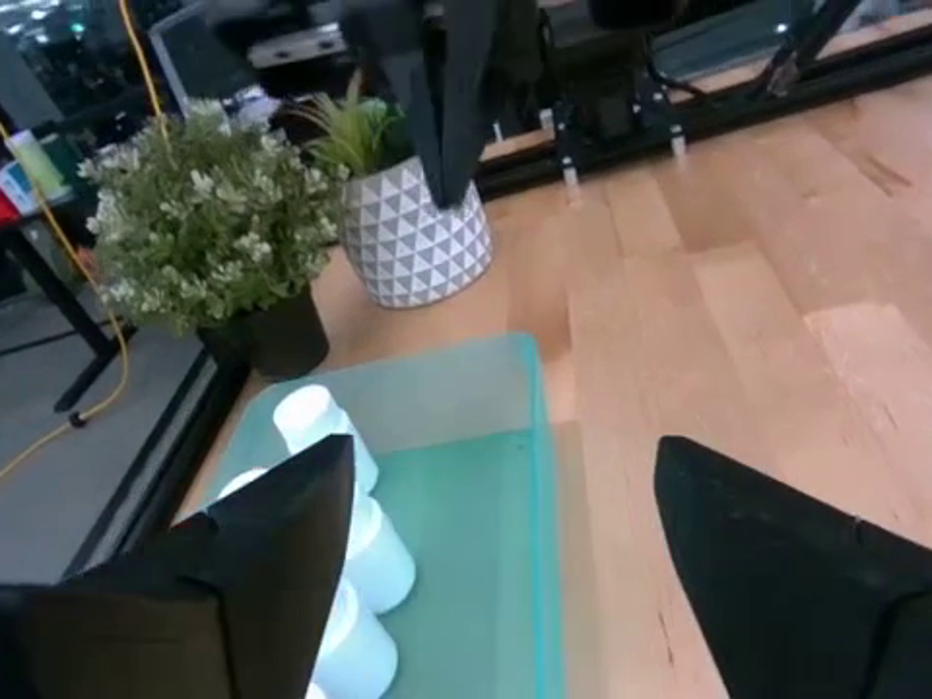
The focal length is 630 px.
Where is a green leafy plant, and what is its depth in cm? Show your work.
Position in the image: (208, 204)
Edges: (98, 243), (337, 182)
Size in pixels = √((337 − 98)² + (243 − 182)²) = 247 px
Actual size ≈ 17.3 cm
Distance from the camera = focal length × actual size ÷ size in pixels = 630 × 17.3 ÷ 247 = 44.1 cm
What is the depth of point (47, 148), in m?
2.120
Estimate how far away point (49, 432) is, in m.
2.618
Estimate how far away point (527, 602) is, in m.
0.302
